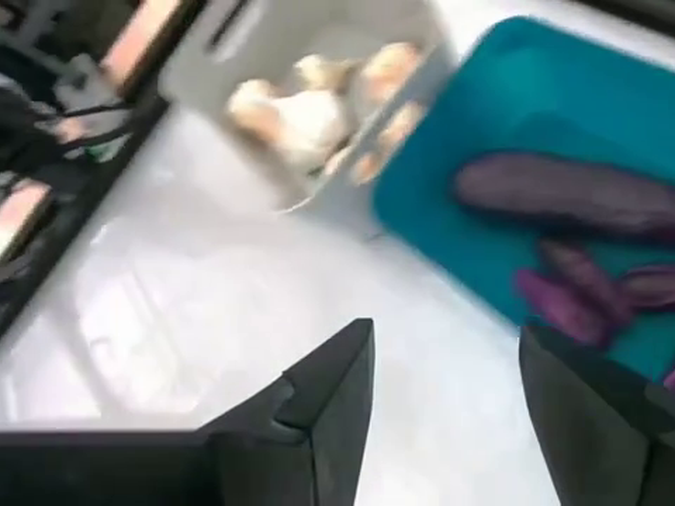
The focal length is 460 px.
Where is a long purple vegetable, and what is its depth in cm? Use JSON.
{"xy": [563, 196], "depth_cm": 22.4}
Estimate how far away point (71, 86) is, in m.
0.523
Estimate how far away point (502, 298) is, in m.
0.251
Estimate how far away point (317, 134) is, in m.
0.316
